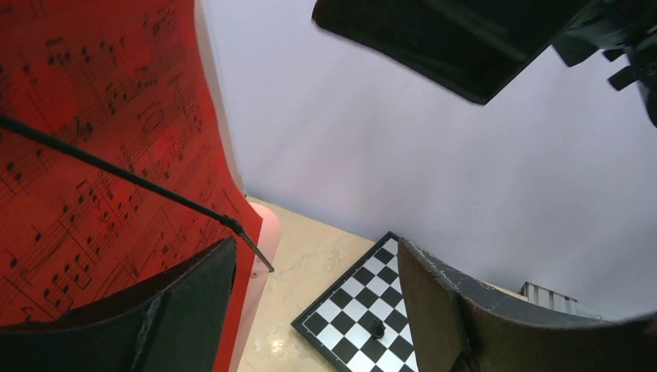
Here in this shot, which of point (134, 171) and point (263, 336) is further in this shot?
point (263, 336)

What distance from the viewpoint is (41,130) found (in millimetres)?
98

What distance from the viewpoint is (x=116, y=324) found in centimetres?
6.4

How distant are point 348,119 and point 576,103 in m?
0.371

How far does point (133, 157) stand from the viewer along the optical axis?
136 millimetres

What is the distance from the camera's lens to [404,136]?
629 mm

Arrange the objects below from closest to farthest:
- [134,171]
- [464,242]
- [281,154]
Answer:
[134,171]
[464,242]
[281,154]

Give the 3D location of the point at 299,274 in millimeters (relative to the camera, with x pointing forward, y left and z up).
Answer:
(713, 73, -184)

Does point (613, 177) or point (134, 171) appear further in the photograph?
point (613, 177)

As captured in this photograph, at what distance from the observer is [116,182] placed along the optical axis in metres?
0.127

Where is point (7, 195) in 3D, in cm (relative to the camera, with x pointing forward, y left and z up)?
(9.0, 8.9, -0.2)

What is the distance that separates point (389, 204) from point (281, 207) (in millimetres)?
285

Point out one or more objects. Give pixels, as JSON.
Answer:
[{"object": "thin black wire", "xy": [128, 176]}]

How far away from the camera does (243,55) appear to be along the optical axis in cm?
67.3

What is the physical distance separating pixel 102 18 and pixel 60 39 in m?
0.019

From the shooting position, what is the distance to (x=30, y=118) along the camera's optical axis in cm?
9.5

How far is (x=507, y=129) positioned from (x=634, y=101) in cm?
15.9

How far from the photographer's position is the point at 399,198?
2.371ft
